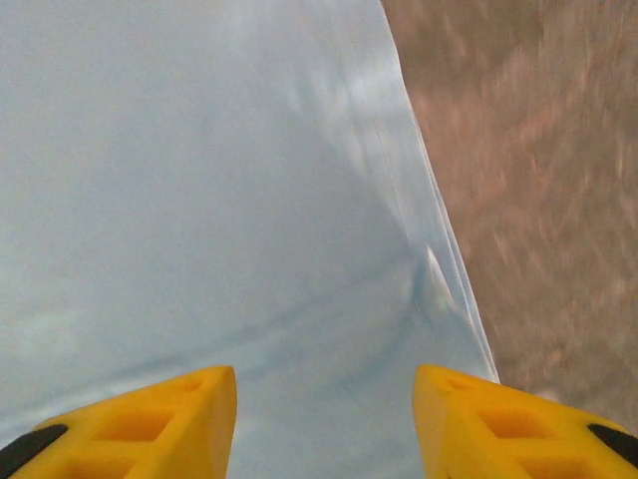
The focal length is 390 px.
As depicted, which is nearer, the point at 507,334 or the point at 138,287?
the point at 507,334

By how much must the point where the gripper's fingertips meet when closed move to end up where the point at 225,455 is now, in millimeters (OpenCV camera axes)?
(-22, 13, -8)

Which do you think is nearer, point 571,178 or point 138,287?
point 571,178

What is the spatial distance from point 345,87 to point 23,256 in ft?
0.54

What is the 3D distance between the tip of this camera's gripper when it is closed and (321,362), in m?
0.07

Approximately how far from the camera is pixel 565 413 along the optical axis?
0.220 ft

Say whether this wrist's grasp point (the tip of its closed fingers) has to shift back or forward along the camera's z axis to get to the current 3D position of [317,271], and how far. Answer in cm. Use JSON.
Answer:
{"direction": "forward", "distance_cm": 6.5}

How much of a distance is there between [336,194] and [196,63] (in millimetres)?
83

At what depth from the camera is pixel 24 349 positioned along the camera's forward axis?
0.18 metres

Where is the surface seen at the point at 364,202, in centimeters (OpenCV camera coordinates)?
(1.6, -1.4, 15.6)

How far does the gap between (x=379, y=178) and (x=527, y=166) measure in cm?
5.6

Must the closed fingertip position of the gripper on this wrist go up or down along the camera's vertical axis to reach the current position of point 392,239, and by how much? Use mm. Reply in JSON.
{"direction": "up", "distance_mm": 34}

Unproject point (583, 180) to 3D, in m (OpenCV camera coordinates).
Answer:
(0.098, -0.021, 0.145)

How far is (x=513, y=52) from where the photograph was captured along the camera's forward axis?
14.9 cm

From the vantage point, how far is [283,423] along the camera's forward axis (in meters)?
0.16

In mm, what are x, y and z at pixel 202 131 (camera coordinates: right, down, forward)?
(-51, -45, 165)

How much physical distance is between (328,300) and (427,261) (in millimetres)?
42

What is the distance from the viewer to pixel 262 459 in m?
0.16

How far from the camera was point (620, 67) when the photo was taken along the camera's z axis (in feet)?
0.47

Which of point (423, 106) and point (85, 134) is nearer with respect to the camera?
point (423, 106)

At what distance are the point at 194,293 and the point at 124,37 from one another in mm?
117

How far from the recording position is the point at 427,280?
15.3 centimetres

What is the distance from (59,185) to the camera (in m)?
0.17

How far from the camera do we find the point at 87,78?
0.17 m

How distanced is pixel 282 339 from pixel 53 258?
11.2 cm
